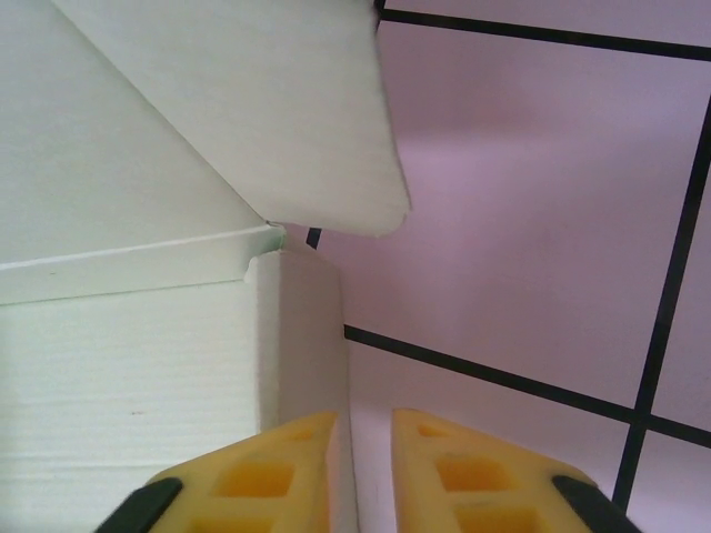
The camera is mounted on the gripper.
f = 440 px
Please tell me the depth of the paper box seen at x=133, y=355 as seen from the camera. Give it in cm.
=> 15.4 centimeters
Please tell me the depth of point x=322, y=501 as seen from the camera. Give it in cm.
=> 6.5 centimeters
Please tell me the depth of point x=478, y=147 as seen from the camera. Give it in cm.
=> 12.9 centimeters
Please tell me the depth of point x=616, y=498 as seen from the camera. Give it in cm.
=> 11.3 centimeters
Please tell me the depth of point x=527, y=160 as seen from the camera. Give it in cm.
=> 12.6 centimeters
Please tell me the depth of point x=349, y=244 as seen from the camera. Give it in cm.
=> 13.5 centimeters
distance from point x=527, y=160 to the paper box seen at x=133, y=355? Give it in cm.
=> 14.5 centimeters
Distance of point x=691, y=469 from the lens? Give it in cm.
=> 11.0 centimeters
